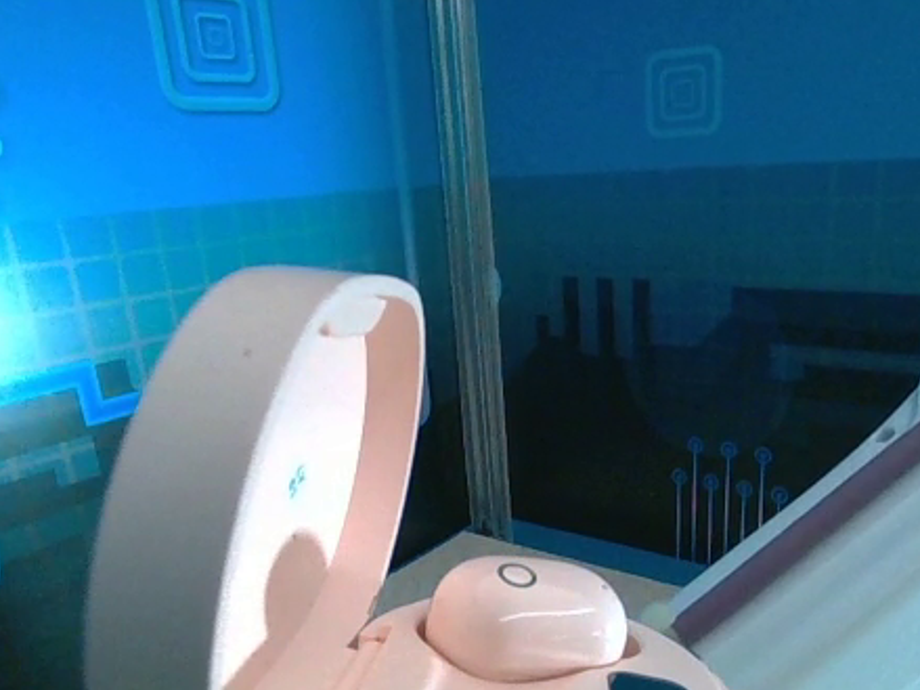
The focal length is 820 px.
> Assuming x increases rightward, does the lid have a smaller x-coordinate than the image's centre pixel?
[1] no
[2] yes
[2] yes
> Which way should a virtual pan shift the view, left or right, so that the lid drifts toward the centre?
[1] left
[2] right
[1] left
